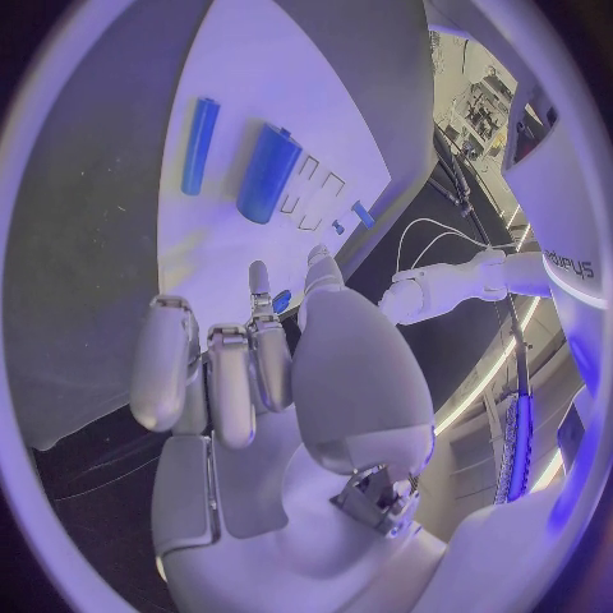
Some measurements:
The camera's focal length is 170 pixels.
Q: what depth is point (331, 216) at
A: 26.5cm
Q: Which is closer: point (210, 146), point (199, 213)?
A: Point (210, 146)
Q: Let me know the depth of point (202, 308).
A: 21.5cm
